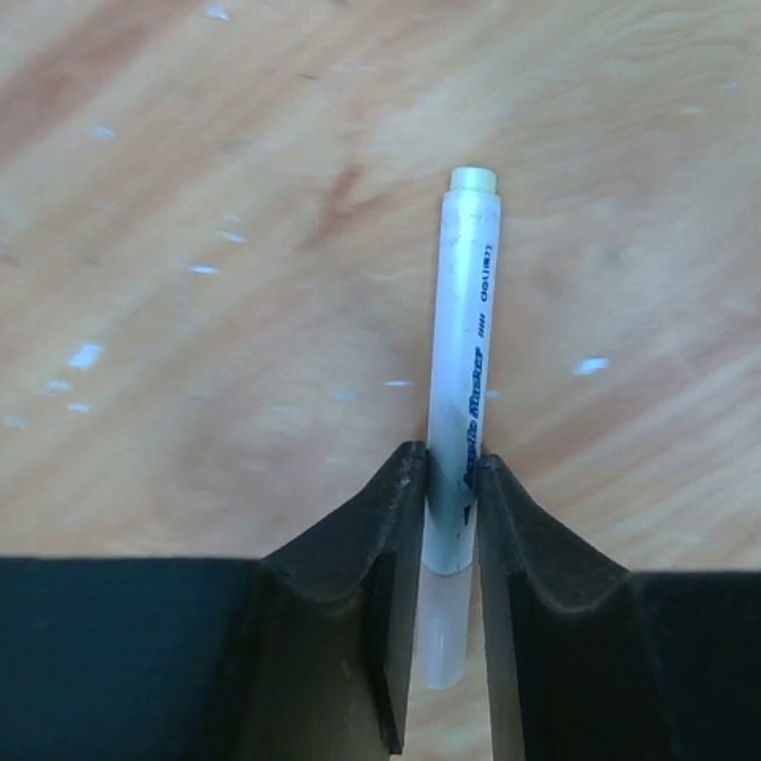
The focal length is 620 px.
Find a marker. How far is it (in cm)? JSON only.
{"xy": [471, 206], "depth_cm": 14.0}
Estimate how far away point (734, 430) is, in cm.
14.8
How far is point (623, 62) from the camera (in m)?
0.139
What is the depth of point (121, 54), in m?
0.145
